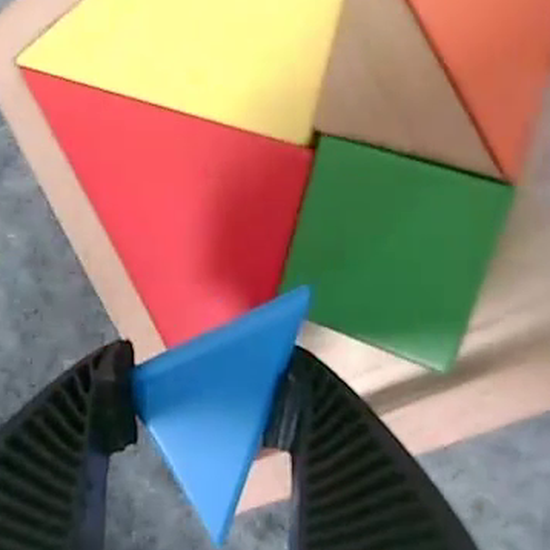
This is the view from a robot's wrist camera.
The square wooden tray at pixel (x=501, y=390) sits 0.125 m from the camera.
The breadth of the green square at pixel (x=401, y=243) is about 0.035 m.
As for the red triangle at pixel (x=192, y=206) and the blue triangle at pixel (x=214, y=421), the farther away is the red triangle.
